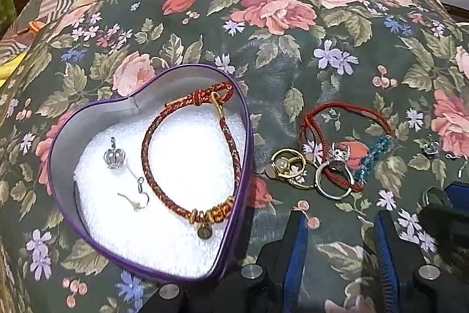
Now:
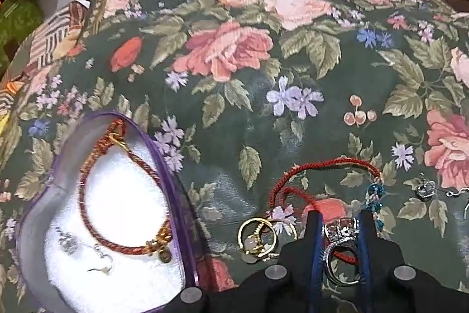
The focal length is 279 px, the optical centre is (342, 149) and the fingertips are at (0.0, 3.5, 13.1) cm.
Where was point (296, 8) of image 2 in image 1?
out of view
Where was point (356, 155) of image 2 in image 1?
[379, 111]
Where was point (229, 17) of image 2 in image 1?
out of view
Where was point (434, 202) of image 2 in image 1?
[436, 160]
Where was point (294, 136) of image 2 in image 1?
[332, 87]
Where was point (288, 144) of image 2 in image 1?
[327, 92]
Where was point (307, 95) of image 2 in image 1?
[345, 57]
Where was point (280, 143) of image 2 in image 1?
[321, 90]
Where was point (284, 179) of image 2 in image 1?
[320, 120]
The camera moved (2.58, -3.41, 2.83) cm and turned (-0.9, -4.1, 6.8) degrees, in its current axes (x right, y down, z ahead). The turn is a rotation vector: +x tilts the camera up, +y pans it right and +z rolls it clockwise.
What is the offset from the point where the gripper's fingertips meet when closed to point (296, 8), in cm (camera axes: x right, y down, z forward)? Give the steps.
In image 1: out of view, so can't triangulate
Depth ≈ 19.4 cm
Right of the camera ≈ -3.5 cm
Down from the camera ≈ -10.8 cm
From the fingertips = (right, down, depth) - fingertips = (-3.5, -10.8, 19.4) - (0.0, 3.5, 13.1) = (-3.5, -14.3, 6.3) cm
Between the fingers? no
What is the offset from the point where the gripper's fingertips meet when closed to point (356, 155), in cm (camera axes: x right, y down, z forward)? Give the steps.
In image 1: (379, 111)
Lens distortion: small
Corrected for the turn = (379, 111) rotated by (0.9, 4.1, -6.8) degrees = (394, 101)
Parallax in y = 101 - 155 = -54 px
Pixels from centre = 101 - 149 = -48 px
Depth = (focal length × move down - pixels from centre × move ahead) / parallax = (279 × (-3.41) - (-48) × 2.83) / (-54) = (-951.39 - (-135.84)) / (-54) = -815.55 / (-54) = 15.1 cm
Right of the camera = (x - centre x) × depth / focal length = (356 - 342) × 15.1 / 279 = 0.8 cm
Down from the camera = (y - centre y) × depth / focal length = (155 - 149) × 15.1 / 279 = 0.3 cm
From the fingertips = (right, down, depth) - fingertips = (0.8, 0.3, 15.1) - (0.0, 3.5, 13.1) = (0.8, -3.2, 2.0) cm
Between the fingers? no
